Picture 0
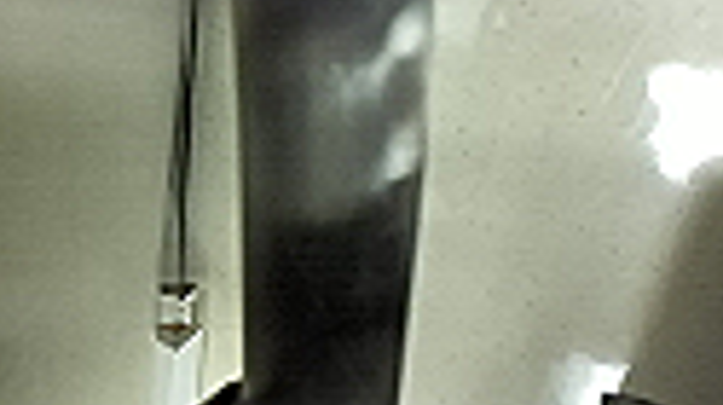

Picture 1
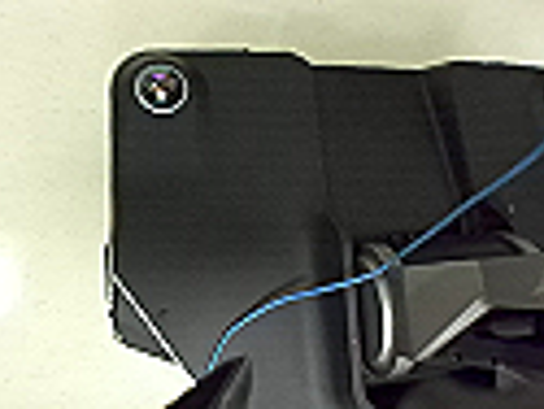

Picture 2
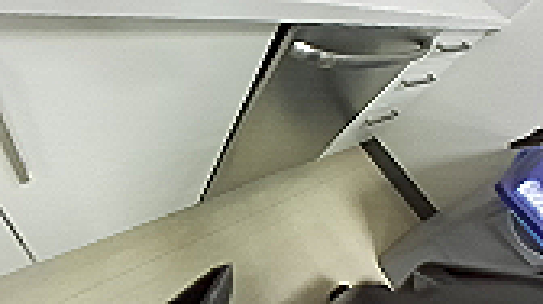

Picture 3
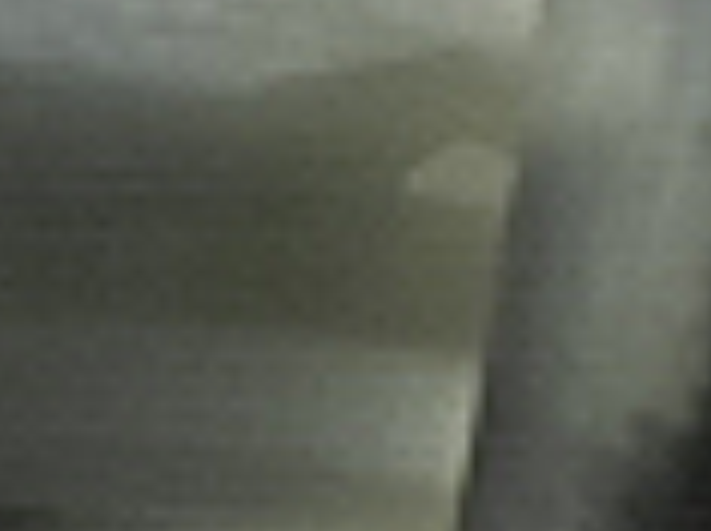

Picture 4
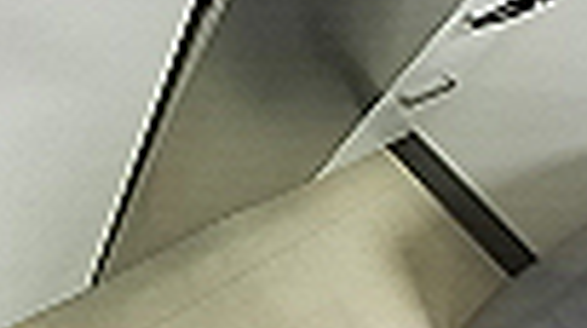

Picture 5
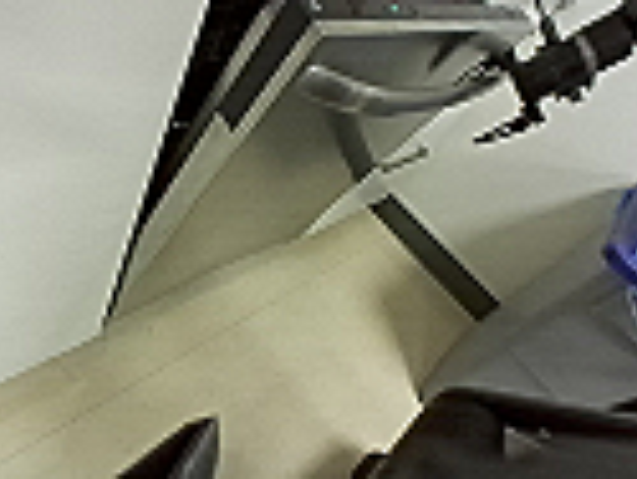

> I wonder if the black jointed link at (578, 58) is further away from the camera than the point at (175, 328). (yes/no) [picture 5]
No
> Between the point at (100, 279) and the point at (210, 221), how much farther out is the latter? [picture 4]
6.9 inches
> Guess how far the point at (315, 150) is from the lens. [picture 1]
17.2 inches
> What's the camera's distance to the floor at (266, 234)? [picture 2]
47.1 inches
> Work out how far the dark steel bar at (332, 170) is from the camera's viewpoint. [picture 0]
5.5 inches
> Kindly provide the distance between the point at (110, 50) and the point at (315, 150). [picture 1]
19.1 inches
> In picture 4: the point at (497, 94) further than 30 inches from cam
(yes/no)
Yes
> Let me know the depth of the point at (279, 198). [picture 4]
54.4 inches
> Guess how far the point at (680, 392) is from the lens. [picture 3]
3.5 inches
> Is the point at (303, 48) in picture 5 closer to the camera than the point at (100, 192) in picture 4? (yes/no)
Yes
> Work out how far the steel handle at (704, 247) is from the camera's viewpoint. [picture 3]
3.4 inches
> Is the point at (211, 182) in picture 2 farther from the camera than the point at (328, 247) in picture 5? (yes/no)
No
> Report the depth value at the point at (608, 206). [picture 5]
51.9 inches
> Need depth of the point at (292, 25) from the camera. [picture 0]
4.8 inches
